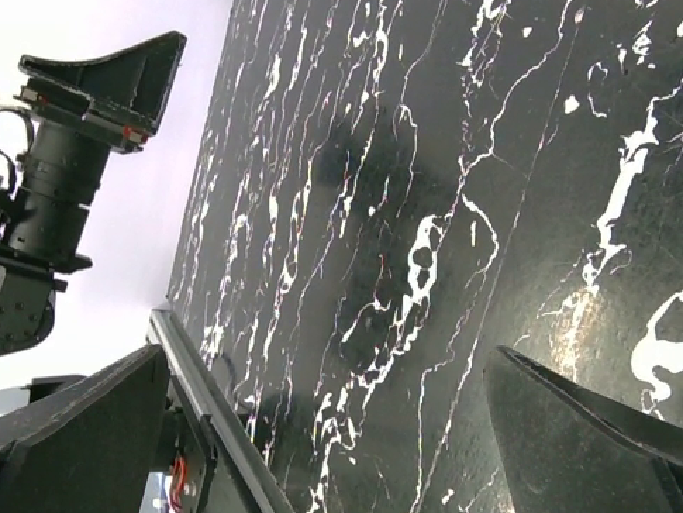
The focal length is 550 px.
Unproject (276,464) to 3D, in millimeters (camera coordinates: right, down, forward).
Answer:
(-45, 144, 374)

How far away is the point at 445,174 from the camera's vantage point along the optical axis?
27.3 cm

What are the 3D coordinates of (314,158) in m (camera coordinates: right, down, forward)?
(-0.020, -0.072, 0.410)

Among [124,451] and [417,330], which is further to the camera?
[417,330]

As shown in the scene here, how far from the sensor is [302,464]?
34.4cm

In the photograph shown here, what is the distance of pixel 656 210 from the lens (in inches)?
6.93

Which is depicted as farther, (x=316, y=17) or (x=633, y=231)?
(x=316, y=17)

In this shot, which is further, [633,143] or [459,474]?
[459,474]

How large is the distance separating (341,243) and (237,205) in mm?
230

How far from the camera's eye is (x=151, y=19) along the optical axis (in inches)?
28.98

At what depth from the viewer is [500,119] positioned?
0.809 feet

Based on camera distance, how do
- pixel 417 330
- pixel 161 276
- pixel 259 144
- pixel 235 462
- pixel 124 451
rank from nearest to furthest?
1. pixel 124 451
2. pixel 417 330
3. pixel 235 462
4. pixel 259 144
5. pixel 161 276

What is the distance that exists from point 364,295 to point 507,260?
0.356ft

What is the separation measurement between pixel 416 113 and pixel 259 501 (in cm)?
28.6

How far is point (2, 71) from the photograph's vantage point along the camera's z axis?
2.224 ft

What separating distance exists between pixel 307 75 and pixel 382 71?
12.4 centimetres

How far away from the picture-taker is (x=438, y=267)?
0.866 ft

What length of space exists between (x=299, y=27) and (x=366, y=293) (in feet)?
0.940

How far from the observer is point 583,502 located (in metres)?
0.091

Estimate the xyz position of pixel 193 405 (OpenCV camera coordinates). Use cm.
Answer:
(-15.3, 15.4, 55.9)

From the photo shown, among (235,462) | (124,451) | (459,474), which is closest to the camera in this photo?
(124,451)

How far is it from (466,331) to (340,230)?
0.455 feet

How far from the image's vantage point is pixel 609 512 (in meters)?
0.083
